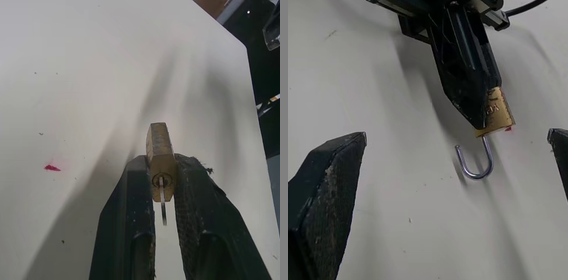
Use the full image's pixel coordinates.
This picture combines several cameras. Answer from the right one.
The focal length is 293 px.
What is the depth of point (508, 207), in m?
0.180
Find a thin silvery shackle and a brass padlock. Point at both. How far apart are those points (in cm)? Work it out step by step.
Thin silvery shackle: at (476, 162), depth ≈ 19.1 cm
Brass padlock: at (495, 111), depth ≈ 17.1 cm
Offset in the image plane ≈ 3.4 cm
Depth offset = 19.1 − 17.1 = 2.0 cm
Straight-line distance = √(offset in the image plane² + depth offset²) = √(3.4² + 2.0²) = 3.9 cm
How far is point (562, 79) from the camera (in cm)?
25.8
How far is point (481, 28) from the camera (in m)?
0.183
